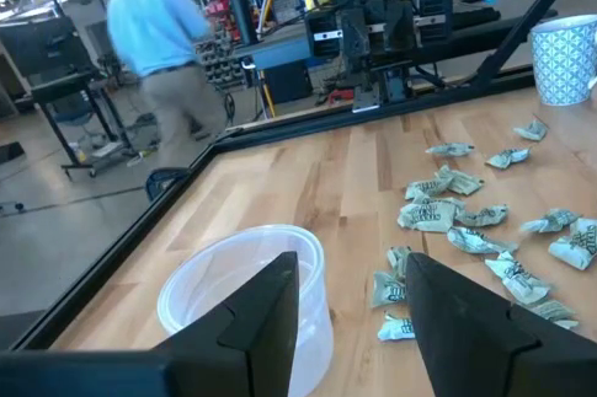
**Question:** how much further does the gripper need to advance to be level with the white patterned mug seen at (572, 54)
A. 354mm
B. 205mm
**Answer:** A

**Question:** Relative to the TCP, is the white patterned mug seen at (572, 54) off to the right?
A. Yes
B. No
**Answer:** A

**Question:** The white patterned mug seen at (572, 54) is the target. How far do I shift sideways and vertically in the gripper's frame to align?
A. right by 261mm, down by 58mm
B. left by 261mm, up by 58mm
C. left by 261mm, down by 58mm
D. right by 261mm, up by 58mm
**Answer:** D

